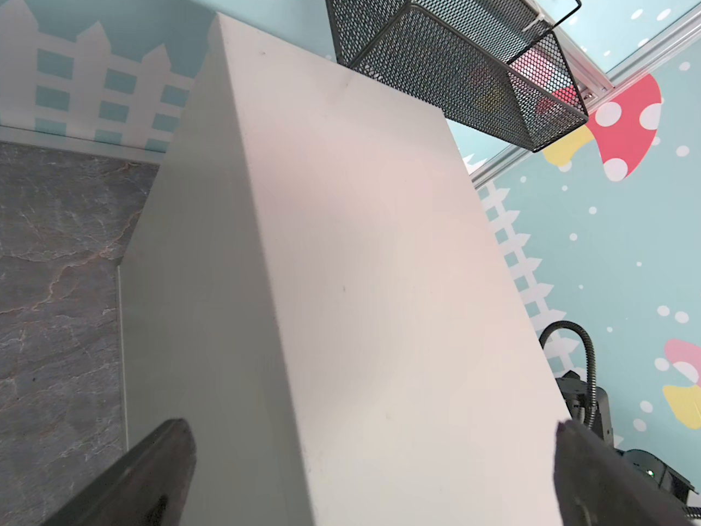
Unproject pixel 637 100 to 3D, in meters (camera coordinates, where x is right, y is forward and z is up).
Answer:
(0.572, 0.672, 0.303)

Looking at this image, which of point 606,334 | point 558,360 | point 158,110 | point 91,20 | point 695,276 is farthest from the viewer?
point 558,360

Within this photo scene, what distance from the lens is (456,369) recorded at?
0.203m

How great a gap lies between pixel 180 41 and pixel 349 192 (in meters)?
0.355

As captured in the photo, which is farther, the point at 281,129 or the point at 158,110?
the point at 158,110

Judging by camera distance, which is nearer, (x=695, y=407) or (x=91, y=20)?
(x=91, y=20)

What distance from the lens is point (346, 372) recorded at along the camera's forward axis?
0.525 ft

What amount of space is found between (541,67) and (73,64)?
1.983 feet

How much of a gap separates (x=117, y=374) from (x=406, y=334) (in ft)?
1.202

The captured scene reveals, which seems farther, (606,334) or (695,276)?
(606,334)

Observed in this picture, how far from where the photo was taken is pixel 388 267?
0.201 m

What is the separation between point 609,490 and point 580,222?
83.4 cm

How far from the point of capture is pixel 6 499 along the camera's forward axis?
339 millimetres

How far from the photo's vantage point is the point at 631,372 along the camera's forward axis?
703 millimetres

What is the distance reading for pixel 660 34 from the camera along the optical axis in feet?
2.033

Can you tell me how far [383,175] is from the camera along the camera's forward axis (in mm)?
231

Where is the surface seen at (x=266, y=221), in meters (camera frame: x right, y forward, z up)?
(-0.037, 0.164, 0.018)

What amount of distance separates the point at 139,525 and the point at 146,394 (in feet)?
0.894

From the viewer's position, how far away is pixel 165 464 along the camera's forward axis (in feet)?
0.307

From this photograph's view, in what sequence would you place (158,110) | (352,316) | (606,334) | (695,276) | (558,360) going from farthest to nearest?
(558,360), (606,334), (695,276), (158,110), (352,316)

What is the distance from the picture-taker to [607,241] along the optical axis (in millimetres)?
725

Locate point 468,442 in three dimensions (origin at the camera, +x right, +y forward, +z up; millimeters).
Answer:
(60, 188, -84)

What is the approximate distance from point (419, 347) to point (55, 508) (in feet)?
1.223
